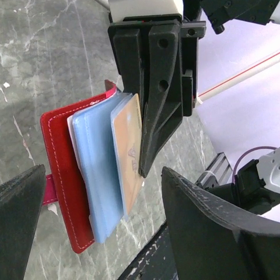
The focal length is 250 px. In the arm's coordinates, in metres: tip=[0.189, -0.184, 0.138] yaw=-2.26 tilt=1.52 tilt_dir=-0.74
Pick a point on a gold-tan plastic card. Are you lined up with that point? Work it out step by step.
Gold-tan plastic card: pixel (127, 151)
Going straight down, the gripper lands at: (81, 180)
Offset right in the image ≈ 0.031 m
Offset up in the image ≈ 0.031 m
Image right, in the arm's axes = (cos(yaw), sin(yaw)) = (cos(-2.26), sin(-2.26)) = (-0.636, -0.772)
Image up, in the arm's axes = (-sin(yaw), cos(yaw)) = (0.772, -0.636)
Move = offset right * image right + offset up * image up = 0.031 * (-0.636, -0.772) + 0.031 * (0.772, -0.636) = (0.004, -0.044) m
New position = tip + move = (0.189, -0.184) + (0.004, -0.044) = (0.193, -0.228) m
Distance to move = sqrt(0.004^2 + (-0.044)^2) = 0.044 m
Lined up (within 0.02 m)? 0.044 >= 0.02, so no
